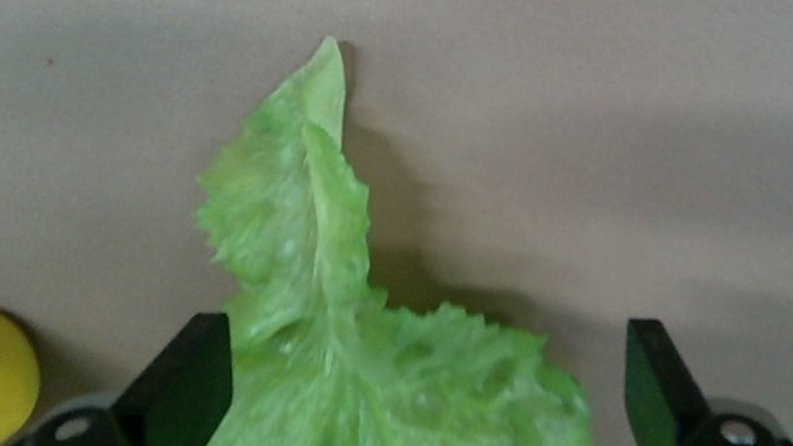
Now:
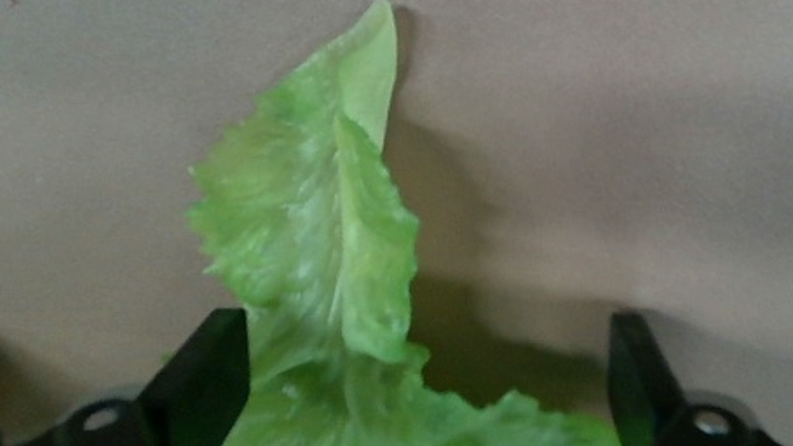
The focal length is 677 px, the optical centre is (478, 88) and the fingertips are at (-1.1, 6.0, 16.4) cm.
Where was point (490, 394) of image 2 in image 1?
[430, 304]
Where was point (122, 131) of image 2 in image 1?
[140, 156]
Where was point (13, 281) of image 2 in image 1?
[55, 283]
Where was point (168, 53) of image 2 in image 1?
[172, 93]
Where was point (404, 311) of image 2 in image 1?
[364, 255]
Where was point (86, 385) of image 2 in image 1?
[115, 364]
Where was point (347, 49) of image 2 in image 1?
[307, 76]
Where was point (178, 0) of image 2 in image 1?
[179, 53]
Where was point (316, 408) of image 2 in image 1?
[309, 355]
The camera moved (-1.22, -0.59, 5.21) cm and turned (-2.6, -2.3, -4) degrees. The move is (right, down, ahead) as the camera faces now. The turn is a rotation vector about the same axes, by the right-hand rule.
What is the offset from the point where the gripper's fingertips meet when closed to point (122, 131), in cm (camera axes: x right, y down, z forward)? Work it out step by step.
Match in image 1: (140, 156)
Lens distortion: small
With the camera's turn undone = (140, 156) rotated by (2.6, 2.3, 4) degrees = (171, 102)
Shift in x = 171 - 122 = 49 px
Pixels from centre = 171 - 478 = -307 px
Depth = (focal length · move right - pixels from centre · move ahead) / shift = (677 · (-1.22) - (-307) · 5.21) / 49 = (-825.94 - (-1599.47)) / 49 = 773.53 / 49 = 15.8 cm
Right of the camera = (x - centre x) · depth / focal length = (122 - 478) · 15.8 / 677 = -8.3 cm
Down from the camera = (y - centre y) · depth / focal length = (131 - 88) · 15.8 / 677 = 1.0 cm
Offset = (right, down, depth) - fingertips = (-8.3, 1.0, 15.8) - (-1.1, 6.0, 16.4) = (-7.2, -5.0, -0.6) cm
If I closed now, would that point be between the fingertips? no
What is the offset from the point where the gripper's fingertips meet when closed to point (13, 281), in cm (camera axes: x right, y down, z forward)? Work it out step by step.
Match in image 1: (55, 283)
Lens distortion: small
With the camera's turn undone = (55, 283) rotated by (2.6, 2.3, 4) degrees = (85, 218)
Shift in x = 85 - 13 = 72 px
Pixels from centre = 85 - 478 = -393 px
Depth = (focal length · move right - pixels from centre · move ahead) / shift = (677 · (-1.22) - (-393) · 5.21) / 72 = (-825.94 - (-2047.53)) / 72 = 1221.59 / 72 = 17.0 cm
Right of the camera ≈ -11.9 cm
Down from the camera ≈ 4.9 cm
Offset = (right, down, depth) - fingertips = (-11.9, 4.9, 17.0) - (-1.1, 6.0, 16.4) = (-10.8, -1.1, 0.6) cm
If I closed now, would that point be between the fingertips? no
